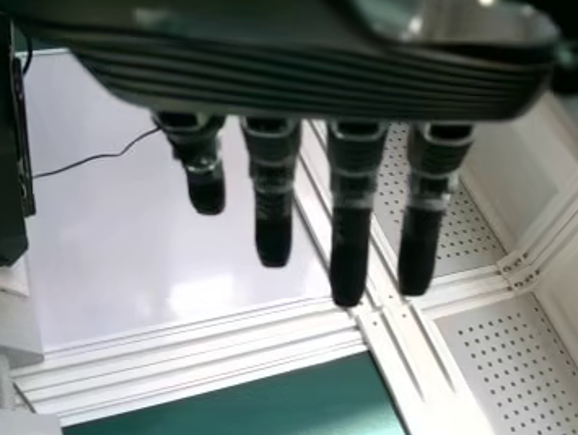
Estimate depth: the surface at (313, 240). I need it in m. Format: JSON
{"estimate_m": 0.960}
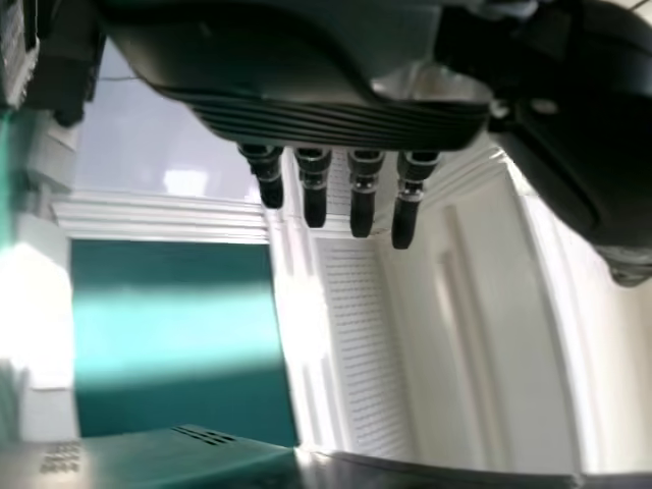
Estimate depth: the surface at (134, 427). I need it in m. Format: JSON
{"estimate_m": 0.562}
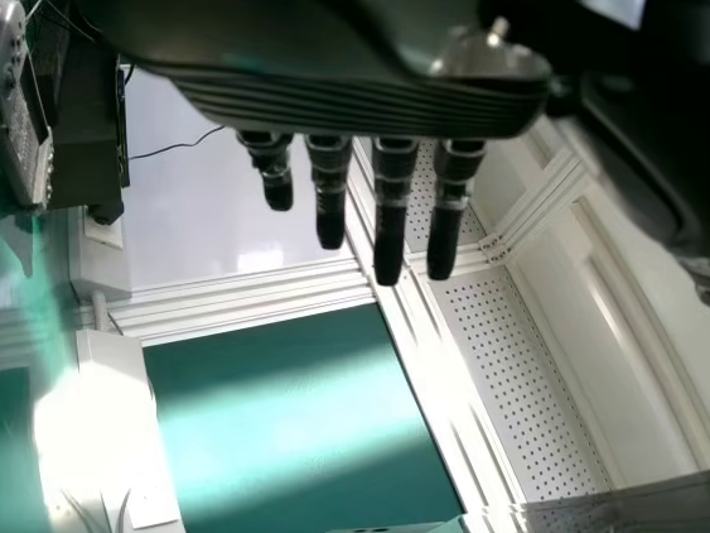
Estimate depth: the surface at (502, 379). I need it in m. Format: JSON
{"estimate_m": 0.880}
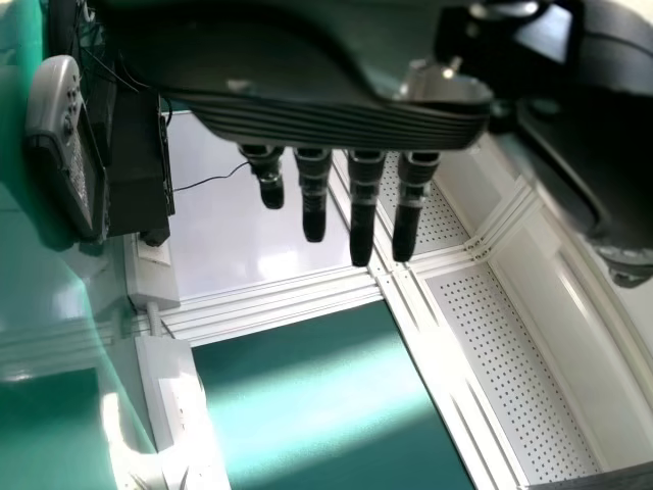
Estimate depth: the surface at (466, 388). I need it in m. Format: JSON
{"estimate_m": 0.741}
